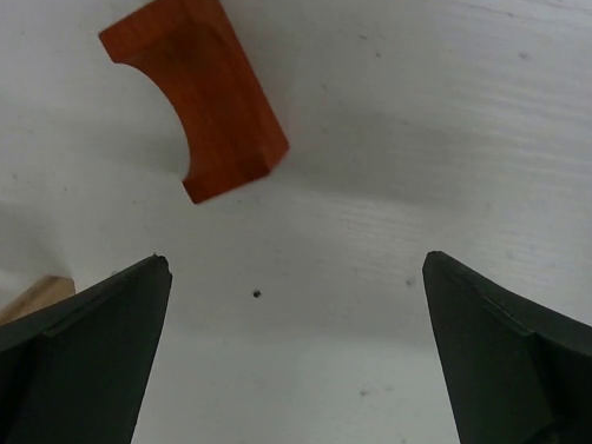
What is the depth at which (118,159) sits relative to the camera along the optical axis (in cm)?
18.6

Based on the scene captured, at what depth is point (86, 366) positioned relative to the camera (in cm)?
9.7

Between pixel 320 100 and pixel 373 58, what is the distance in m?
0.023

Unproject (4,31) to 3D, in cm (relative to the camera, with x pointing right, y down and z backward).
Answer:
(-10.8, -7.1, -17.1)

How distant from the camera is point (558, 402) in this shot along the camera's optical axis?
0.068 meters

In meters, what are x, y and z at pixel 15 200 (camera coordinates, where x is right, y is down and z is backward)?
(-0.122, -0.009, -0.205)

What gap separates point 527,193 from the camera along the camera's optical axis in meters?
0.159

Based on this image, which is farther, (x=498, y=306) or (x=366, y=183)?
(x=366, y=183)

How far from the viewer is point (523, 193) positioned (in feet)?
0.524

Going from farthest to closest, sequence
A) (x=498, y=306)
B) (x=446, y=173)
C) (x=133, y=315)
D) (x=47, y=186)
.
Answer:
(x=47, y=186)
(x=446, y=173)
(x=133, y=315)
(x=498, y=306)

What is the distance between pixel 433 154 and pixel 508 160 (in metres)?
0.025

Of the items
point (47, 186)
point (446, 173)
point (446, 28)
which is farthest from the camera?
point (47, 186)

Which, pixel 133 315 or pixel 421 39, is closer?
pixel 133 315

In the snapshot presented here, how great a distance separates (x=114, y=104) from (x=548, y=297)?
18.1cm

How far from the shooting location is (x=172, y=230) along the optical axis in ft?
0.641

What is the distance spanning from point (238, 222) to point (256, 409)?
0.102m

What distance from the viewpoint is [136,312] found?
0.122 m

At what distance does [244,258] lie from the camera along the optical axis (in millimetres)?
195

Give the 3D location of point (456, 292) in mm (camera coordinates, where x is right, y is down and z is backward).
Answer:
(40, 18, -115)

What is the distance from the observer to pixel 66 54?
0.171 m

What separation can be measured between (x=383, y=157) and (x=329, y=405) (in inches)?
4.91

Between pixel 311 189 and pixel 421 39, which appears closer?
pixel 421 39
